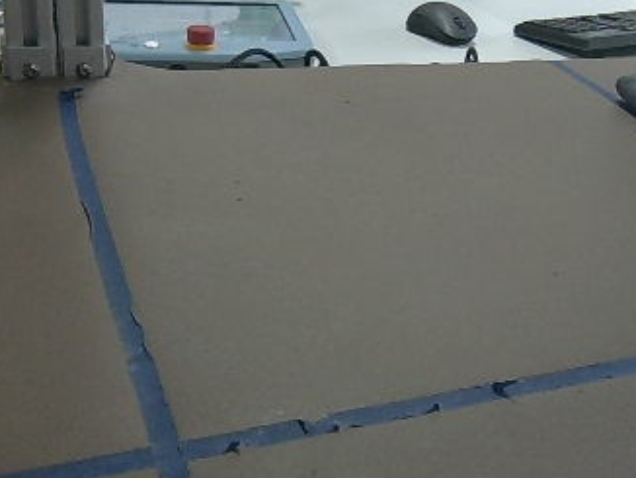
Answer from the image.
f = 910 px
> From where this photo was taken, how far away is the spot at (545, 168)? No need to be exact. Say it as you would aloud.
five hundred fifty-six millimetres
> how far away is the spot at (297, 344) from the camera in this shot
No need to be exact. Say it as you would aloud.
three hundred seventy-three millimetres
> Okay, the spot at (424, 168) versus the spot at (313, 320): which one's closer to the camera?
the spot at (313, 320)
